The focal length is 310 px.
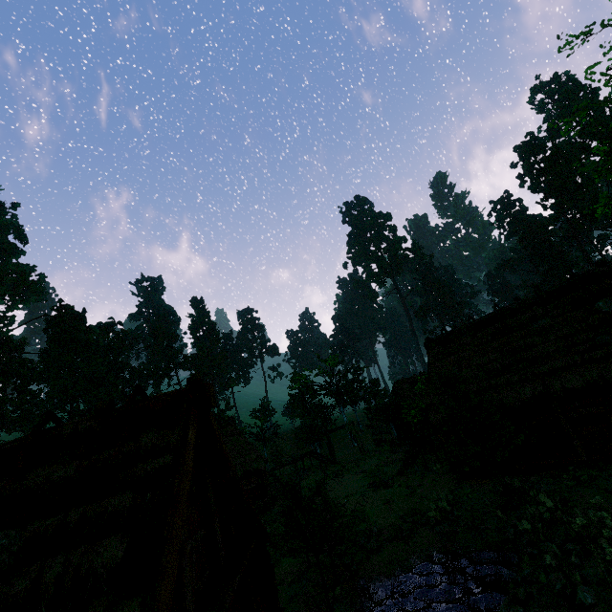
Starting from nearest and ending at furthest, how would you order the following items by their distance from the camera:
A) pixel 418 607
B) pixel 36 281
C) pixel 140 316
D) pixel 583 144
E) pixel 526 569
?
pixel 526 569 < pixel 418 607 < pixel 36 281 < pixel 583 144 < pixel 140 316

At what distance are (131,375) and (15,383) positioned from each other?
14.8 m

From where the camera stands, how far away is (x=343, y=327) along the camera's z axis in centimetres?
7581

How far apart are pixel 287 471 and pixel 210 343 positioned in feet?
121

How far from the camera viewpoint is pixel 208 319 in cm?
7088

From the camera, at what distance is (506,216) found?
68.2 meters

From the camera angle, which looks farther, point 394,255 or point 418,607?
point 394,255

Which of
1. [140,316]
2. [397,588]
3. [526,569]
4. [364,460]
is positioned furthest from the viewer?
[140,316]

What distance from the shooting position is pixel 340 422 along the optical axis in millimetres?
63250

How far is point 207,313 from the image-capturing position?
67938mm

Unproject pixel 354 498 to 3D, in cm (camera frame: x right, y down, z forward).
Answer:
(311, 1243, 1973)

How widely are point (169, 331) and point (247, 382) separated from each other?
20139mm

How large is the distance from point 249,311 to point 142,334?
24.3m

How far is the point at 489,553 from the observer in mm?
11852

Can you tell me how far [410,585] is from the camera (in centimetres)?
1189

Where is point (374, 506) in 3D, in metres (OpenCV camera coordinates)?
(3.99, 11.68, 17.84)

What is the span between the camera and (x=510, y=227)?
67562 mm

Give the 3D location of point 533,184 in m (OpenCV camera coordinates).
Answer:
(46.27, -24.84, 62.34)

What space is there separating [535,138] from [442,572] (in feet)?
254

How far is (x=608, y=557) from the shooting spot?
25.9 ft

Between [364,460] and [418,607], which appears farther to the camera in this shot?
[364,460]

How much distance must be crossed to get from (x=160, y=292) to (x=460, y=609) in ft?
258
